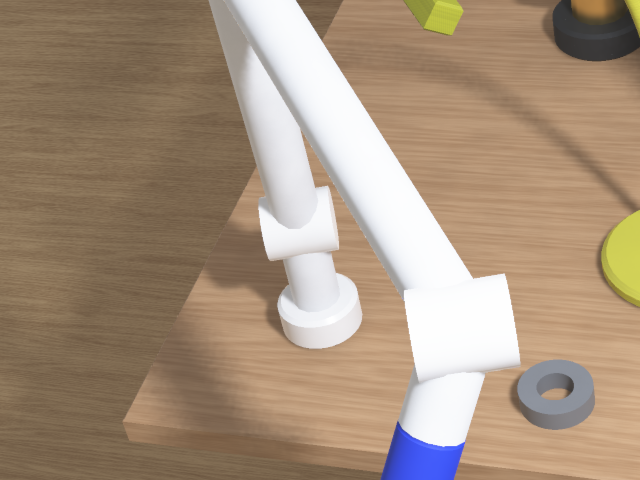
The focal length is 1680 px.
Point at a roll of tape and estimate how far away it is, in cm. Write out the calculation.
Pixel: (561, 408)
Opposite edges: (518, 395), (594, 395)
Span in the image = 594 - 518 = 76 px
Actual span ≈ 6.4 cm
Distance = focal length × actual span / span in the image = 1680 × 6.4 / 76 = 141.5 cm
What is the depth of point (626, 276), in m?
1.516
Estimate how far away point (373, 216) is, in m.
1.056
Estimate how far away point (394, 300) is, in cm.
157.3
